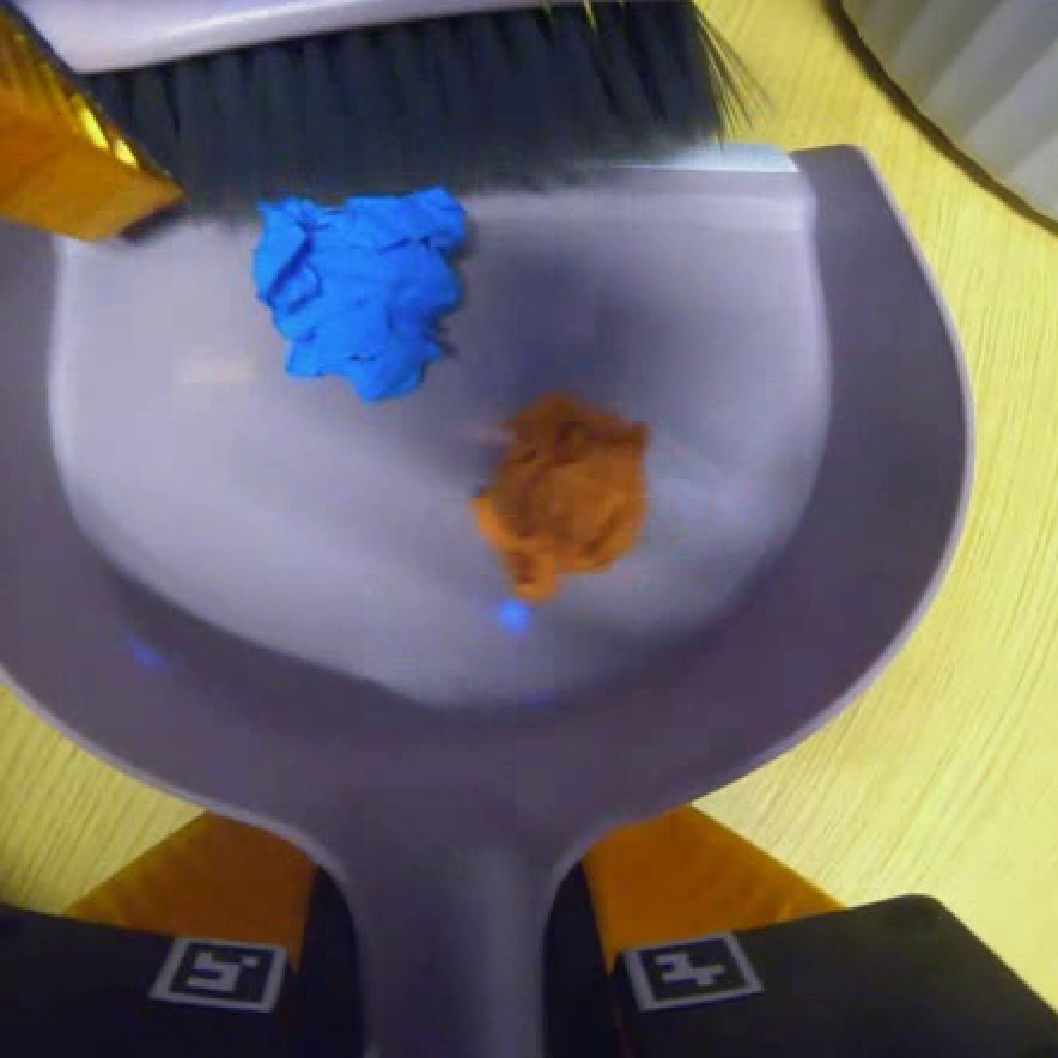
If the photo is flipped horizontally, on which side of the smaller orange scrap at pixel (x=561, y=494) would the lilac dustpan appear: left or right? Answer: Right
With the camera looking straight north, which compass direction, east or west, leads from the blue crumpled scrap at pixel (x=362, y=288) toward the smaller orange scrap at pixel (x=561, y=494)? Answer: East
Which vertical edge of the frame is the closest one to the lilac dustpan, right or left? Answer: Left
